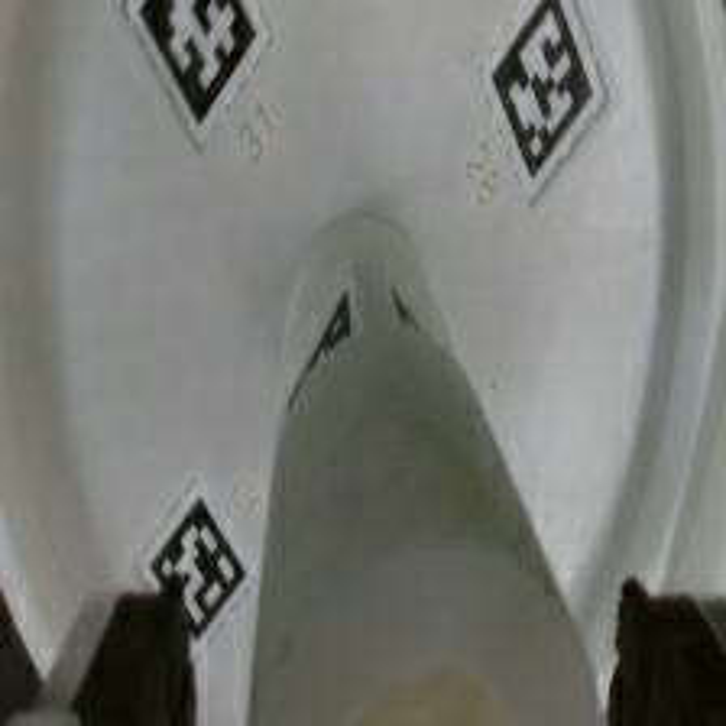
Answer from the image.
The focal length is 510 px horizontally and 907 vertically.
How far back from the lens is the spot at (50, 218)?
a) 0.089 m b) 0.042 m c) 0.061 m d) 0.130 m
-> d)
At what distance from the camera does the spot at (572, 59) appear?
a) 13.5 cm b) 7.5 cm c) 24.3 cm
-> a)
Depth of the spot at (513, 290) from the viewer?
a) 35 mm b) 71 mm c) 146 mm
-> c)
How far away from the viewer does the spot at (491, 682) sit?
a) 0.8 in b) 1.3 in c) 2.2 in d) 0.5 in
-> c)
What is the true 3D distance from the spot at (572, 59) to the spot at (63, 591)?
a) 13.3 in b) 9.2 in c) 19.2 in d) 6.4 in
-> d)
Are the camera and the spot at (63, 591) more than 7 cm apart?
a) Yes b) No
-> a)
